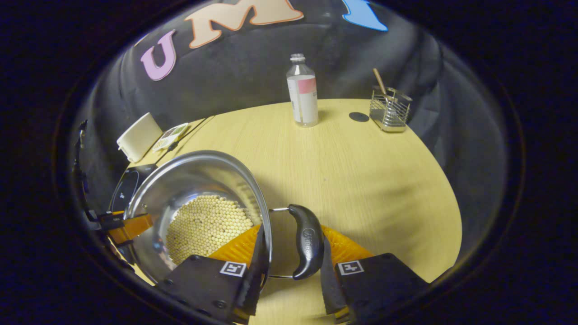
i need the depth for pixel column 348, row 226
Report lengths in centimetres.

16.2 cm

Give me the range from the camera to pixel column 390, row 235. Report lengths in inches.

5.4 in

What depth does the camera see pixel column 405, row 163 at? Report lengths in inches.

8.1 in

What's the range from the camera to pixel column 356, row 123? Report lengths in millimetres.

310 mm

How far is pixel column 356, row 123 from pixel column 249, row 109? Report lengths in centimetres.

36.1 cm

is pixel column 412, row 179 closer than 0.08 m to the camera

no

